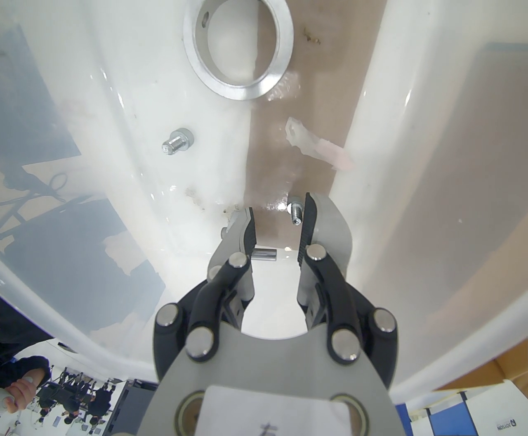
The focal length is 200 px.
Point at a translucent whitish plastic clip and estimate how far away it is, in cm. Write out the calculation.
Position in the image: (316, 145)
Edges: (285, 127), (351, 168)
Span in pixels = √((351 − 285)² + (168 − 127)²) = 78 px
Real span ≈ 5.1 cm
Distance = focal length × real span ÷ span in pixels = 200 × 5.1 ÷ 78 = 13.1 cm
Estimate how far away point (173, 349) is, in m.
0.06
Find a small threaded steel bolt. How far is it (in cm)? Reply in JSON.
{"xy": [295, 212], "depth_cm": 14.0}
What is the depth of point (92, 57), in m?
0.10
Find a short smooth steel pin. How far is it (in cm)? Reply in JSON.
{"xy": [265, 253], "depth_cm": 16.5}
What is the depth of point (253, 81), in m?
0.10
